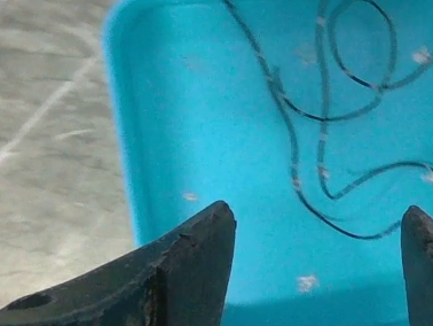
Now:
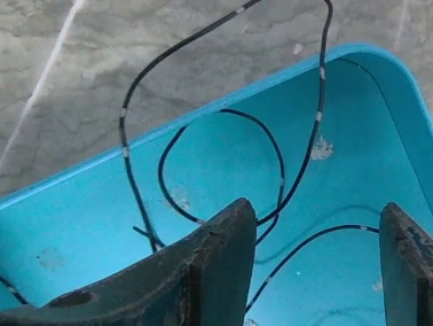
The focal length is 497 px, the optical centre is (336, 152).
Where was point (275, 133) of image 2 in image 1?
[393, 30]
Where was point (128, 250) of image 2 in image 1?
[254, 79]
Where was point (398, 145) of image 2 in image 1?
out of view
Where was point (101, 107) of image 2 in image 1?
out of view
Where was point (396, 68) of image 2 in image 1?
out of view
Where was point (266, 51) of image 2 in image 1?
out of view
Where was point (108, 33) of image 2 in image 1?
out of view
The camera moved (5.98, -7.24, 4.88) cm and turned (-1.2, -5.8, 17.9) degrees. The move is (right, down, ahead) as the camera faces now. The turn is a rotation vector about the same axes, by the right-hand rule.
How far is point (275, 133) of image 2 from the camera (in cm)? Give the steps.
Same point in image 1: (393, 30)
Lens distortion: small
Corrected for the turn = (393, 30) rotated by (1.2, 5.8, -17.9) degrees = (401, -2)
Parallax in y = -2 - 133 = -135 px
Pixels from centre = -2 - 152 = -154 px
Depth = (focal length × move down - pixels from centre × move ahead) / parallax = (497 × (-7.24) - (-154) × 4.88) / (-135) = (-3598.28 - (-751.52)) / (-135) = -2846.76 / (-135) = 21.1 cm
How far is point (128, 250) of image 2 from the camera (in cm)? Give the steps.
Same point in image 1: (254, 79)
Lens distortion: small
Corrected for the turn = (254, 79) rotated by (1.2, 5.8, -17.9) degrees = (284, 90)
Parallax in y = 90 - 250 = -160 px
Pixels from centre = 90 - 152 = -62 px
Depth = (focal length × move down - pixels from centre × move ahead) / parallax = (497 × (-7.24) - (-62) × 4.88) / (-160) = (-3598.28 - (-302.56)) / (-160) = -3295.72 / (-160) = 20.6 cm
